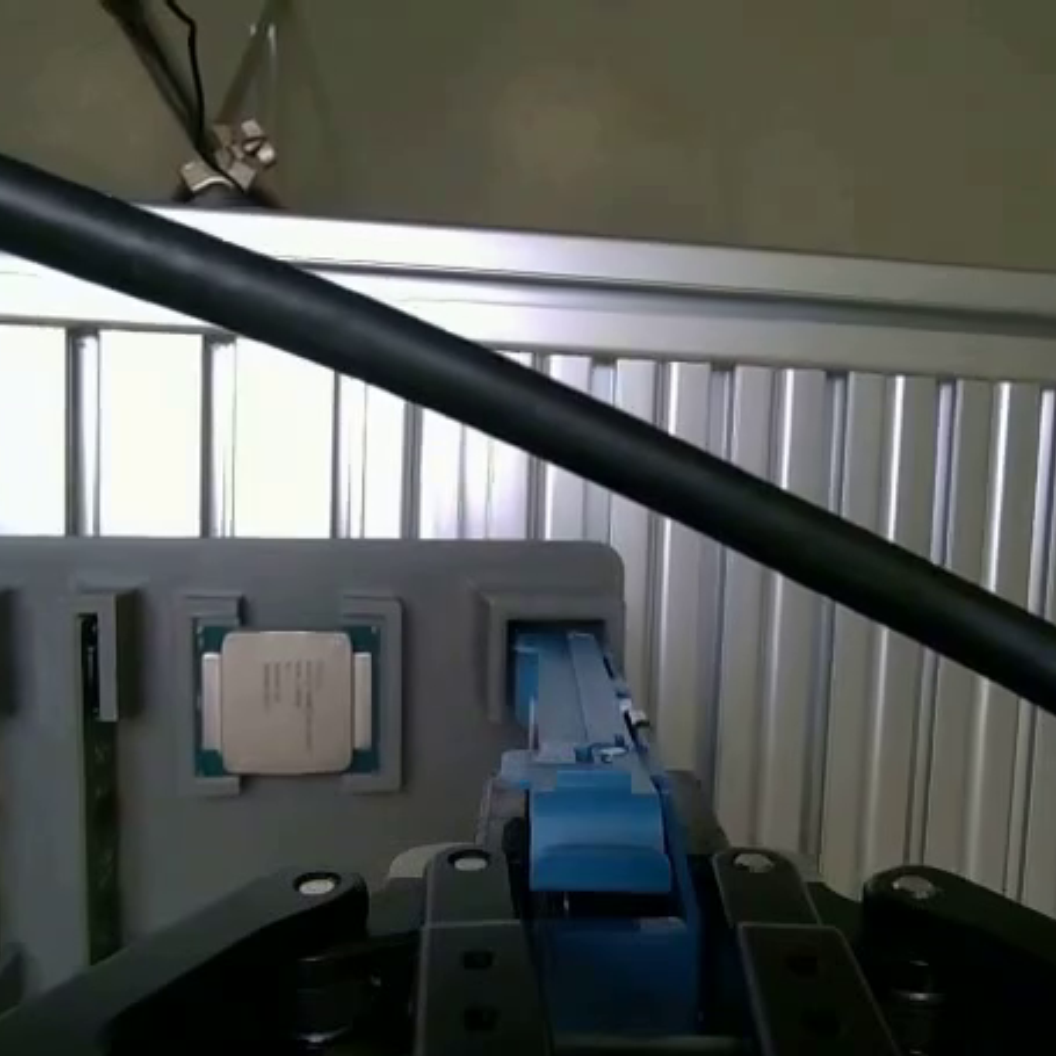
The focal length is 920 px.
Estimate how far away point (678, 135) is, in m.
1.16
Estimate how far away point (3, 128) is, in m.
1.05
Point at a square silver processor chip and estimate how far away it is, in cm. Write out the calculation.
Position in the image: (284, 718)
Edge pixels: (285, 632), (285, 774)
Size in the image = 774 - 632 = 142 px
True size: about 4.2 cm
Distance from the camera = focal length * true size / size in the image = 920 * 4.2 / 142 = 27.2 cm
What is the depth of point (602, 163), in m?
1.15
